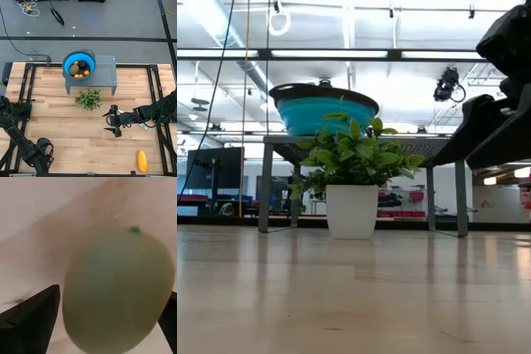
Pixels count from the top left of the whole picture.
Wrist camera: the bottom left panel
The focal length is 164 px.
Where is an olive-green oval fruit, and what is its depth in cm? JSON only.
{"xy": [117, 288], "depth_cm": 8.2}
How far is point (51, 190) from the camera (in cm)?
9.4
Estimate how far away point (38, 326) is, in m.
0.074
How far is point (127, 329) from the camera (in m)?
0.091
